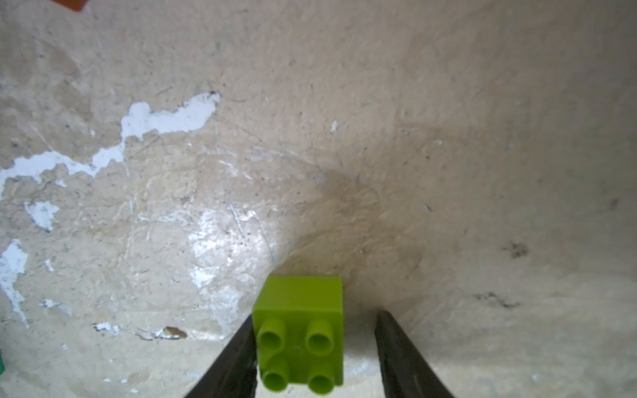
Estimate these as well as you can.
Given 4 cm, is the spot at <302, 356> nearer the camera than that? Answer yes or no.
No
Which is nearest the camera out of the spot at <84, 357> and the spot at <552, 212>? Tell me briefly.
The spot at <552, 212> is nearer.
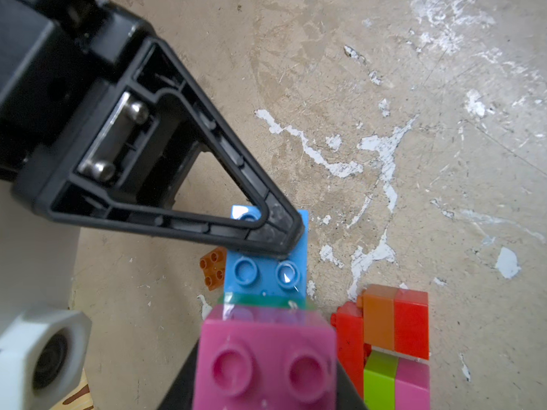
Given 45 cm, is the spot at <329, 149> nearer the camera than that? Answer yes or no.
Yes
Which is nearest the camera out of the spot at <134, 143> and the spot at <373, 203>? Tell me briefly.
The spot at <134, 143> is nearer.
